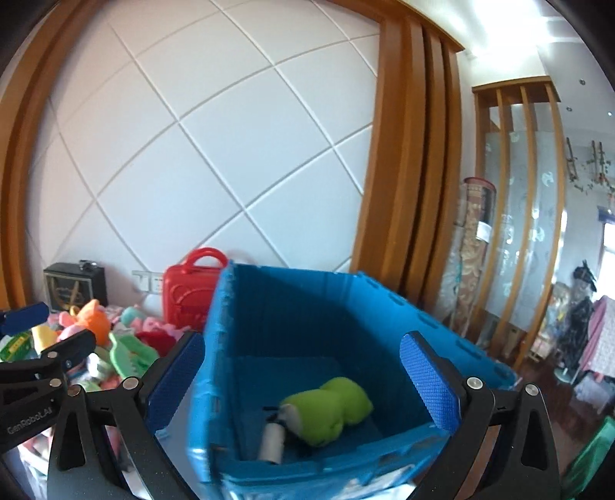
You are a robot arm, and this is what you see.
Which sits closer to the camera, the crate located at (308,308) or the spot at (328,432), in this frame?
spot at (328,432)
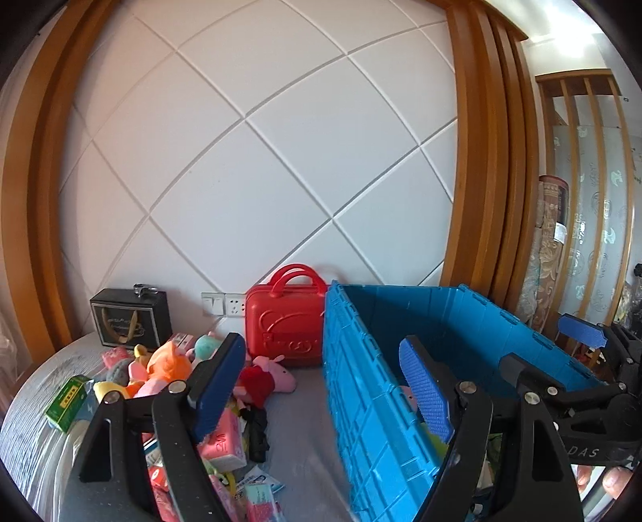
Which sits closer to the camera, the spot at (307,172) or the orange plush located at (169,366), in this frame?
orange plush located at (169,366)
